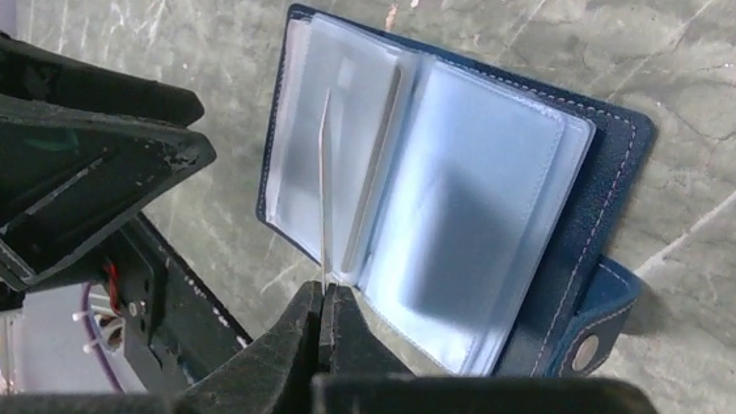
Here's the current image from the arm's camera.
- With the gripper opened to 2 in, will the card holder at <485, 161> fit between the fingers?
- Nope.
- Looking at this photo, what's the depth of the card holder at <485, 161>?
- About 17.5 cm.
